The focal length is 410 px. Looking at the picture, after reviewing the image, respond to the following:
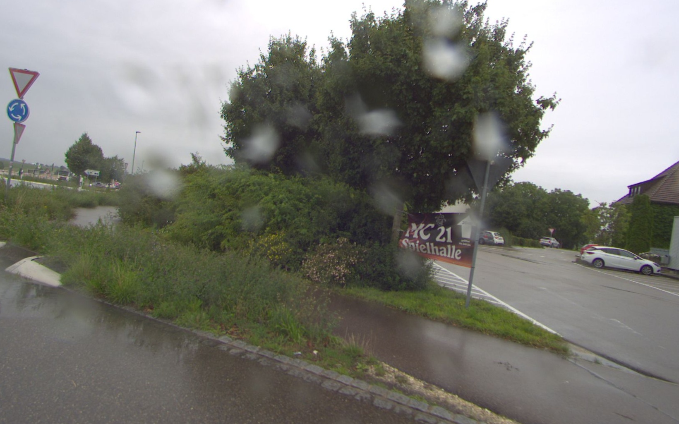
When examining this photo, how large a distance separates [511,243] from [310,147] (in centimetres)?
4422

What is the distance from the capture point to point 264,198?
10.4 m

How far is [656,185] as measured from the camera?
46.1 m

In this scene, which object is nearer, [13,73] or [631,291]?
[13,73]

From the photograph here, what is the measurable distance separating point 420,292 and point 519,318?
186 centimetres

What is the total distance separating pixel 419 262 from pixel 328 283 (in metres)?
2.08

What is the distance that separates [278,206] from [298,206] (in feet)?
2.18

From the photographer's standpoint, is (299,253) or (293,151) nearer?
(299,253)

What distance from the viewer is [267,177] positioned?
11646 mm

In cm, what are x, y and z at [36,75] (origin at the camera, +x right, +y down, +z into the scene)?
(-793, -345, 1038)

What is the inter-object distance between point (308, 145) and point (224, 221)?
552cm

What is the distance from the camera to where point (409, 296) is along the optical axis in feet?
26.2

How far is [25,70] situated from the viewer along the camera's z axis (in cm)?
1038

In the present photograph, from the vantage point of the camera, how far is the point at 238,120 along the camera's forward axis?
1200 cm

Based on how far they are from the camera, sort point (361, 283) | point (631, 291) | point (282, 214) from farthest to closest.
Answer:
point (631, 291) > point (282, 214) > point (361, 283)

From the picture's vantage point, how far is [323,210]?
1046cm

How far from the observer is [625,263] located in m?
27.3

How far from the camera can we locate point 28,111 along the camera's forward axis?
10.5 meters

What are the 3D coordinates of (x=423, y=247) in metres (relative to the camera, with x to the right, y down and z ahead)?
(1.70, 0.69, 8.37)

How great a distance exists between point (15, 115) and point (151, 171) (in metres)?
5.51

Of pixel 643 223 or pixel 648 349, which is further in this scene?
pixel 643 223

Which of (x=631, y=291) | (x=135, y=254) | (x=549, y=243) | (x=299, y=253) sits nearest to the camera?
(x=135, y=254)

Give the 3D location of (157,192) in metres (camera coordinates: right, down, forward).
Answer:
(-6.40, -0.65, 14.14)
